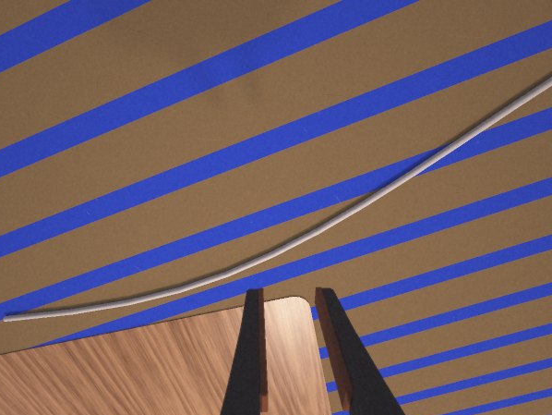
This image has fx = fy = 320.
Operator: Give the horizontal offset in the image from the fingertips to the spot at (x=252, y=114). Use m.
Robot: 0.011 metres to the left, approximately.
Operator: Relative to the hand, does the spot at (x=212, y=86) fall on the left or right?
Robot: From what I can see, left.
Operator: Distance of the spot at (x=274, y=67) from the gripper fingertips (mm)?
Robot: 133 millimetres.
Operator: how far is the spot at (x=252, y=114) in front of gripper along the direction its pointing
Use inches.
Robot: Looks like 4.6 inches.
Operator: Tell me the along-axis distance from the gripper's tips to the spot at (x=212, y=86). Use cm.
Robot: Roughly 11.6 centimetres.
